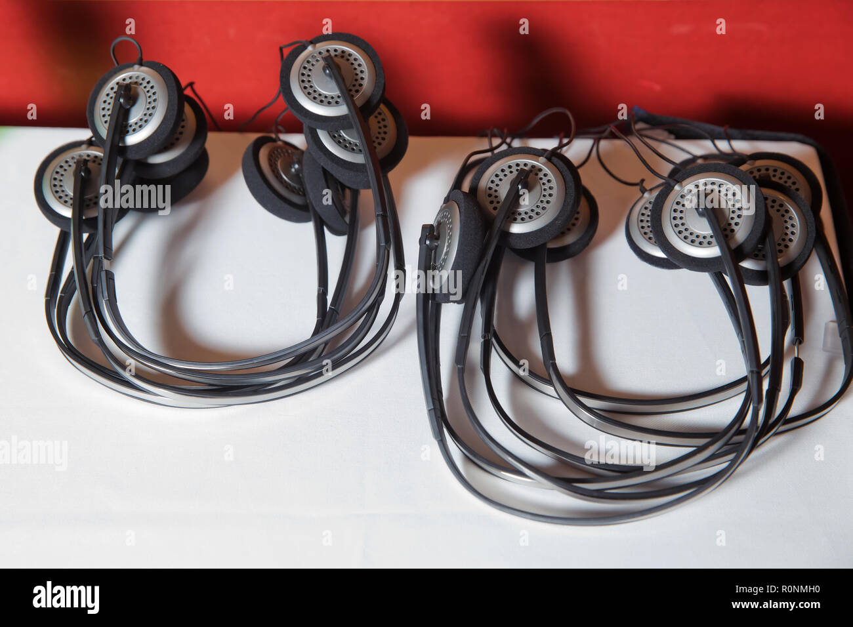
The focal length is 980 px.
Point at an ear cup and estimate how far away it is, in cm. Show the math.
Pixel: (695, 227)
Opposite edges: (655, 240), (760, 191)
Apparent size = √((760 - 655)² + (240 - 191)²) = 116 px
True size ≈ 5.1 cm
Depth = focal length · true size / apparent size = 980 · 5.1 / 116 = 43.1 cm
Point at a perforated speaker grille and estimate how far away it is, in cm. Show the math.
Pixel: (693, 201)
Opposite edges: (672, 227), (741, 193)
Apparent size = √((741 - 672)² + (227 - 193)²) = 77 px
True size ≈ 3.4 cm
Depth = focal length · true size / apparent size = 980 · 3.4 / 77 = 43.3 cm
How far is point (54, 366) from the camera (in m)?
0.448
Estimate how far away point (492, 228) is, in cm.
43.3
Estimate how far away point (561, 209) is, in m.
0.437
